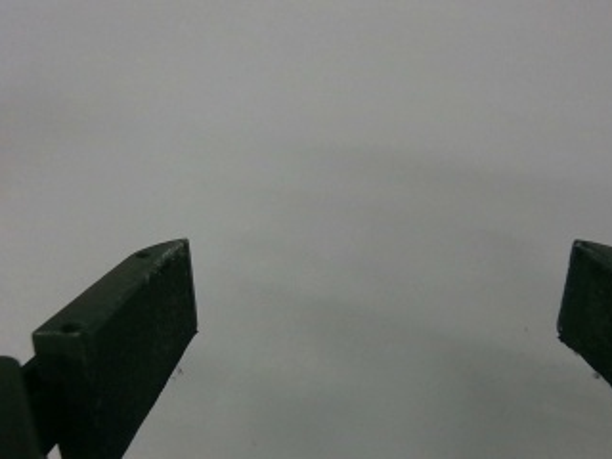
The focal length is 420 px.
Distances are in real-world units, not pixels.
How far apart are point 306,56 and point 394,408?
16.5cm

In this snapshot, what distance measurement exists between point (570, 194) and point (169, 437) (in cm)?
15.4

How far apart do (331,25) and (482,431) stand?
0.20 metres

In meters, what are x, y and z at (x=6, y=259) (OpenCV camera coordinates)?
(-0.105, 0.010, 0.155)

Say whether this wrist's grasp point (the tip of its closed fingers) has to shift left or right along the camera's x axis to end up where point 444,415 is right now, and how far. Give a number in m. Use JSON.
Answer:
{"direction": "right", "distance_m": 0.020}

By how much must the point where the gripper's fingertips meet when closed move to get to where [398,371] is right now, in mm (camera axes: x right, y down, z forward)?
(9, 35, 7)

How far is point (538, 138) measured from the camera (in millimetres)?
161

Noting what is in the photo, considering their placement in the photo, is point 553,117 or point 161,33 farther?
point 161,33

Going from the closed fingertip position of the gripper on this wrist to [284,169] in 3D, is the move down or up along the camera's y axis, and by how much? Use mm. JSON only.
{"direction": "up", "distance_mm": 30}

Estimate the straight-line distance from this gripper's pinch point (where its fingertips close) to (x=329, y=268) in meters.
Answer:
0.03

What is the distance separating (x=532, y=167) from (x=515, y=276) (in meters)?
0.05

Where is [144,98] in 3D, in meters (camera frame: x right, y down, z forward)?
(-0.074, -0.061, 0.198)

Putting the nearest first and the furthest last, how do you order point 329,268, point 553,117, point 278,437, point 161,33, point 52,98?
point 278,437
point 329,268
point 553,117
point 52,98
point 161,33

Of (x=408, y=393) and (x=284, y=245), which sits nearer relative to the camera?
(x=408, y=393)

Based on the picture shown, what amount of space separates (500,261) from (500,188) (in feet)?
0.10

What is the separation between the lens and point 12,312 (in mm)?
142

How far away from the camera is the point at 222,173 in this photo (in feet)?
0.55

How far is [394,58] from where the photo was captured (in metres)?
0.20

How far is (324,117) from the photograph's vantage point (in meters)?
0.18

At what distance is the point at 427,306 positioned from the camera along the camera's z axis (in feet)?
0.42

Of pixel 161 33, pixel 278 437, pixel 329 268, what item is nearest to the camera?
pixel 278 437

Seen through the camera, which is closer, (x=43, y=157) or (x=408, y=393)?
(x=408, y=393)

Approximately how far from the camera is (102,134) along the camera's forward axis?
0.613 feet

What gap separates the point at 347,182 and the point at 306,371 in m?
0.07

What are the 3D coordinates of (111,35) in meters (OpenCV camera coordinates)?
(-0.103, -0.104, 0.231)

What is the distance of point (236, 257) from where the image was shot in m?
0.14

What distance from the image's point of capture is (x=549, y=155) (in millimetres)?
156
